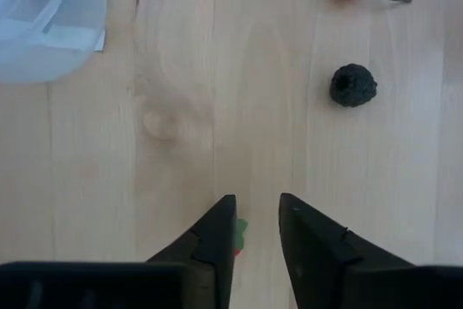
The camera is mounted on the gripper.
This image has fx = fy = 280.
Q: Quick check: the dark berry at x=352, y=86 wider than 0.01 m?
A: Yes.
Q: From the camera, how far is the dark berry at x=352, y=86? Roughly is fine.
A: Somewhere near 0.16 m.
